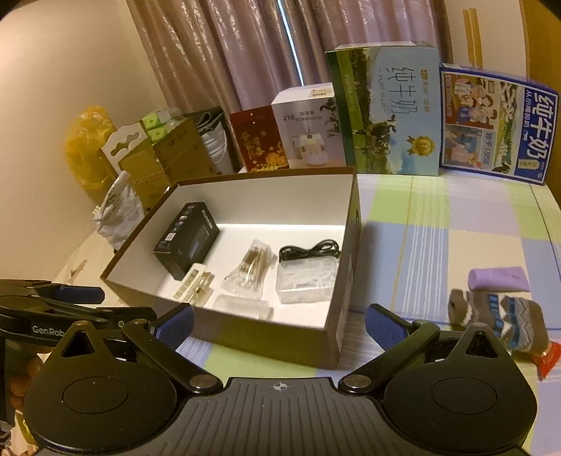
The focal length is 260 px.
The point at (382, 249) — depth (millimetres)? Digits only. -> 383
please estimate depth for the point at (228, 297)
Answer in millimetres. Digits only. -> 365
Estimate the distance between the camera and the point at (282, 149). Answer in millimetres. Digits only. -> 584
Does the point at (204, 33) or the point at (370, 169) sit farther from the camera? -> point at (204, 33)
Distance of the point at (303, 355) from the lens (millimetres)? Digits only. -> 258
depth from camera for the point at (314, 57)
Answer in millimetres. Digits only. -> 1101
Any idea how far the point at (303, 355) is from the point at (204, 33) (millimetres)? Digits only. -> 1641
